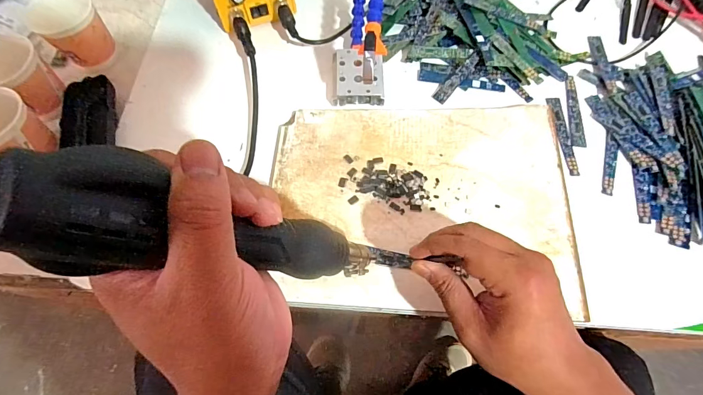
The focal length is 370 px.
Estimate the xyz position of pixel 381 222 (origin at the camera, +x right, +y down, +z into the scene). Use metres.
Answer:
(0.029, 0.025, 0.366)

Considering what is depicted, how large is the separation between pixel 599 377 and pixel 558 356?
37 mm

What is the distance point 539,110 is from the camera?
41.8cm

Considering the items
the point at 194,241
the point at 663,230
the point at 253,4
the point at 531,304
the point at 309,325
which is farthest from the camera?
the point at 309,325

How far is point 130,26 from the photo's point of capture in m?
0.493

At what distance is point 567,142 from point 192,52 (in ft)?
1.486

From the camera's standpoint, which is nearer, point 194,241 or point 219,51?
point 194,241

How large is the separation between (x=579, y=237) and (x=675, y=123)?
178mm

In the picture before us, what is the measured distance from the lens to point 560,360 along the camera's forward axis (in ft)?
0.808

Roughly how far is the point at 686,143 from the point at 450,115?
243 millimetres

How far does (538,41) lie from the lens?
45.3 centimetres

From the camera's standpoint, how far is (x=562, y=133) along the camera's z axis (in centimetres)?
41.6

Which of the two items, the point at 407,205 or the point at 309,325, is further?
the point at 309,325

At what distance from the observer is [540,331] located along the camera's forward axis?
0.239 meters

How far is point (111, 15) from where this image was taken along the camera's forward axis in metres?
0.506

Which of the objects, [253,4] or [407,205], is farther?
[253,4]

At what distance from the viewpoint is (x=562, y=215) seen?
367 mm

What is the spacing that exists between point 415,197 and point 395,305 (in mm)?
108

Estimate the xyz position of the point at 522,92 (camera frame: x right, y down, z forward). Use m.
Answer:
(0.202, -0.124, 0.441)

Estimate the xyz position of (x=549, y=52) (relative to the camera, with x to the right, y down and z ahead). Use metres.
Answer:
(0.239, -0.174, 0.451)

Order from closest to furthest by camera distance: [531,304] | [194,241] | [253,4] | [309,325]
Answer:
1. [194,241]
2. [531,304]
3. [253,4]
4. [309,325]

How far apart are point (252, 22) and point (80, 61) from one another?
21.2cm

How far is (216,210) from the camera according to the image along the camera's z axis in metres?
0.145
